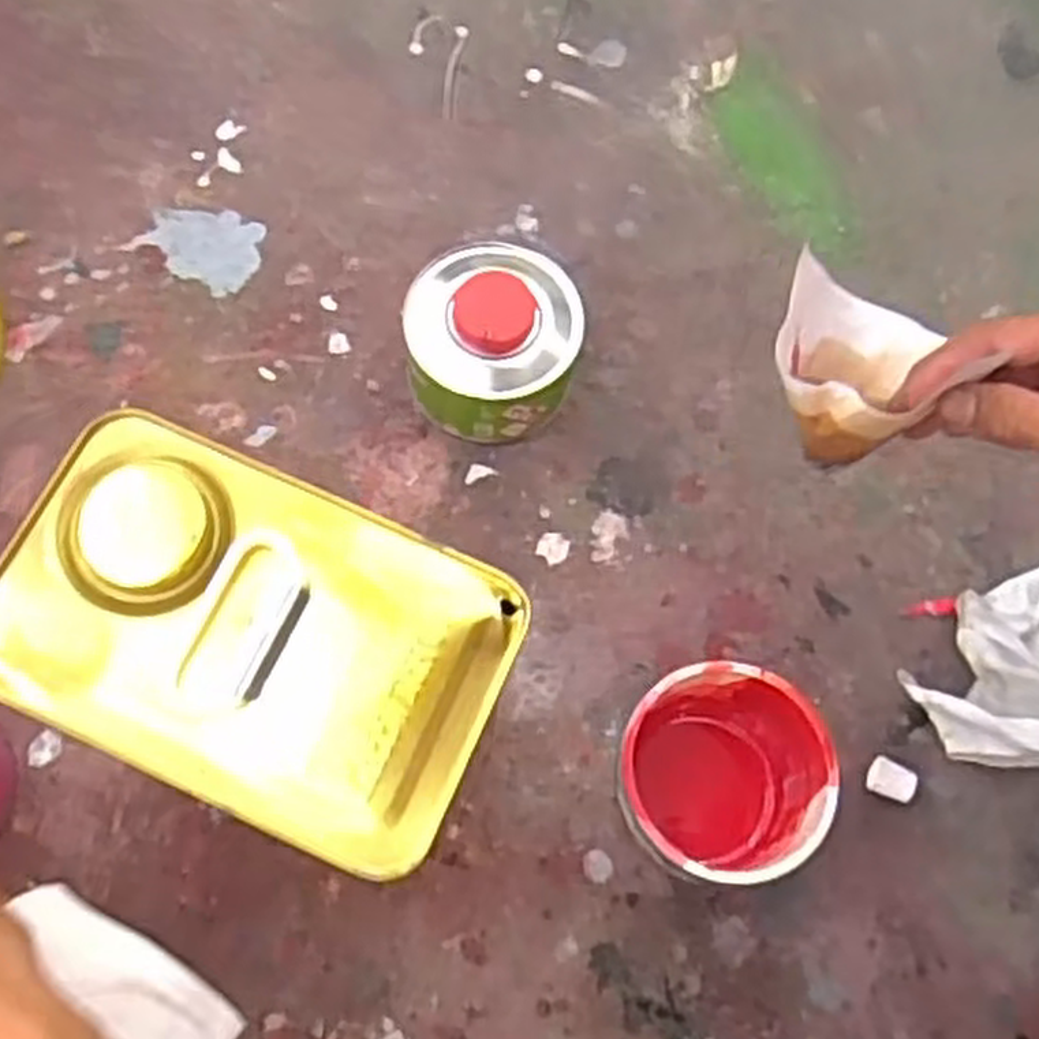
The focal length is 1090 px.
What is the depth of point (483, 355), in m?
0.59
